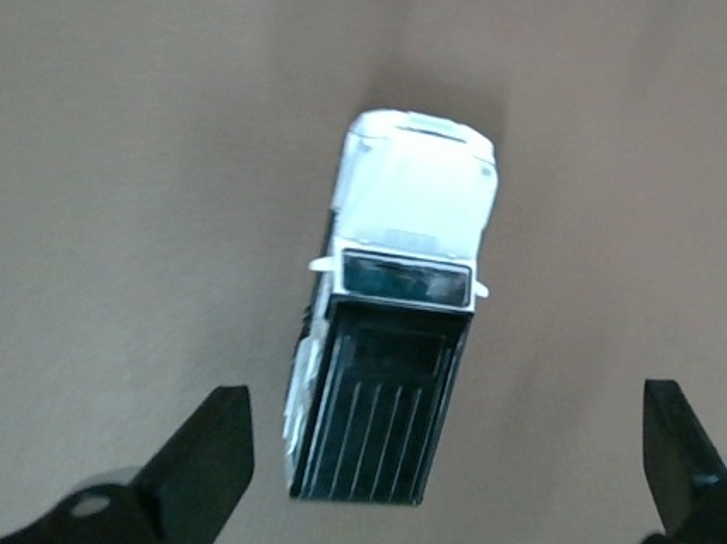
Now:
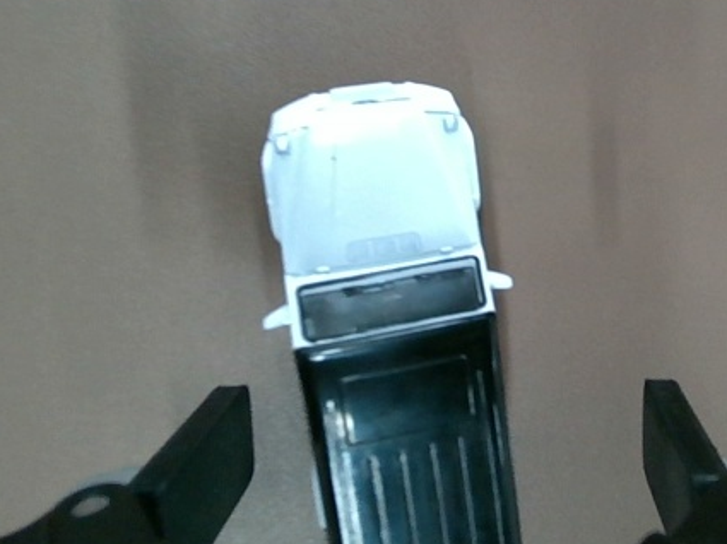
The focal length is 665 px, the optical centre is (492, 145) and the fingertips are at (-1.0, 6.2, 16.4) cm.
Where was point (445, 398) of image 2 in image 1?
[421, 358]
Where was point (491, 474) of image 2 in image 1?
[430, 418]
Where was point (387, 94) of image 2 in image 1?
[448, 131]
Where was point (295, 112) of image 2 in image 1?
[380, 120]
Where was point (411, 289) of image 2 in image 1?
[420, 276]
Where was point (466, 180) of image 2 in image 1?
[482, 212]
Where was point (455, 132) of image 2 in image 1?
[488, 176]
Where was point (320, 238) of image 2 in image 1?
[370, 219]
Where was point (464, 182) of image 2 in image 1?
[480, 213]
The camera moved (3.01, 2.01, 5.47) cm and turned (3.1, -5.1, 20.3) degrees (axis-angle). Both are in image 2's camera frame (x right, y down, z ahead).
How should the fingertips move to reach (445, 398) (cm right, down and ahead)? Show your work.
Match in image 1: (421, 358)
Lens distortion: small
Corrected for the turn = (421, 358) rotated by (-3.1, 5.1, -20.3) degrees = (564, 399)
Shift in x = 564 - 445 = 119 px
Pixels from centre = 564 - 492 = 72 px
Depth = (focal length · move right - pixels from centre · move ahead) / shift = (665 · 3.01 - 72 · 5.47) / 119 = (2001.65 - 393.84) / 119 = 1607.81 / 119 = 13.5 cm
Right of the camera = (x - centre x) · depth / focal length = (445 - 492) · 13.5 / 665 = -1.0 cm
Down from the camera = (y - centre y) · depth / focal length = (398 - 145) · 13.5 / 665 = 5.1 cm
Offset = (right, down, depth) - fingertips = (-1.0, 5.1, 13.5) - (-1.0, 6.2, 16.4) = (0.0, -1.1, -2.9) cm
Between the fingers? maybe
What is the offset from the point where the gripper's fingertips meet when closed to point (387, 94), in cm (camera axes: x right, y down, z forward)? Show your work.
Match in image 1: (448, 131)
Lens distortion: small
Corrected for the turn = (448, 131) rotated by (-3.1, 5.1, -20.3) degrees = (510, 172)
Shift in x = 510 - 387 = 123 px
Pixels from centre = 510 - 492 = 18 px
Depth = (focal length · move right - pixels from centre · move ahead) / shift = (665 · 3.01 - 18 · 5.47) / 123 = (2001.65 - 98.46) / 123 = 1903.19 / 123 = 15.5 cm
Right of the camera = (x - centre x) · depth / focal length = (387 - 492) · 15.5 / 665 = -2.4 cm
Down from the camera = (y - centre y) · depth / focal length = (94 - 145) · 15.5 / 665 = -1.2 cm
Offset = (right, down, depth) - fingertips = (-2.4, -1.2, 15.5) - (-1.0, 6.2, 16.4) = (-1.4, -7.4, -0.9) cm
Between the fingers? no
